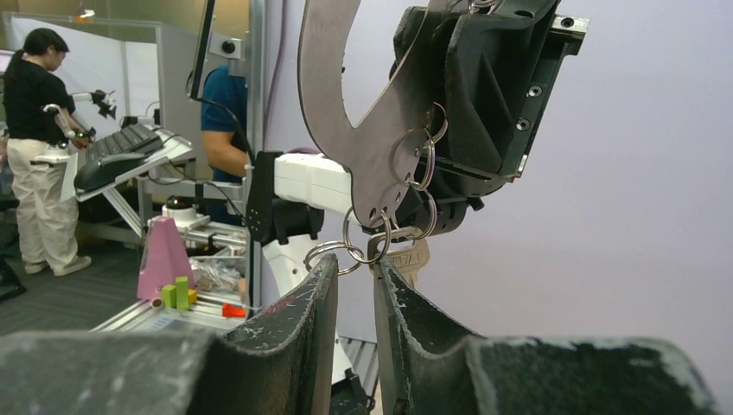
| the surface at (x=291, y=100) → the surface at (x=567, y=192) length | 21.0 in. |
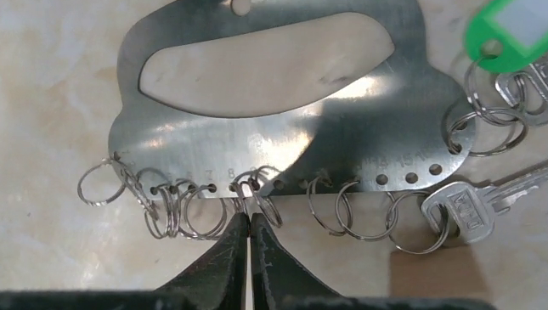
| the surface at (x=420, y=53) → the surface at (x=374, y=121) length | 1.1 in. |
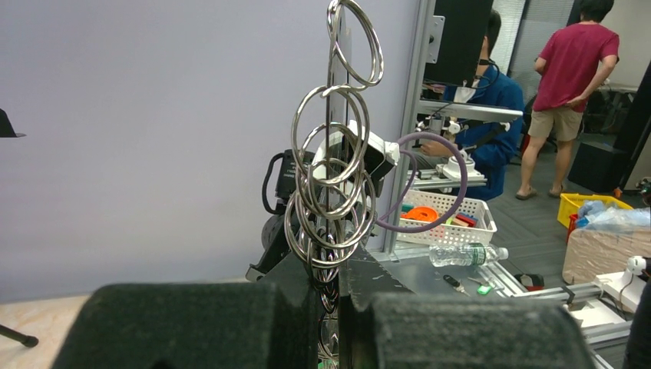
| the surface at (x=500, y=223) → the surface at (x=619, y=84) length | 126.0 in. |
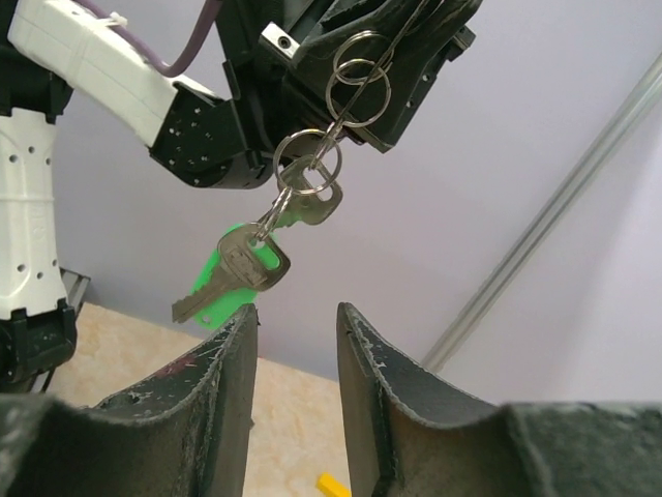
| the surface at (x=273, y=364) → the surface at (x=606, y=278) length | 24.0 in. |
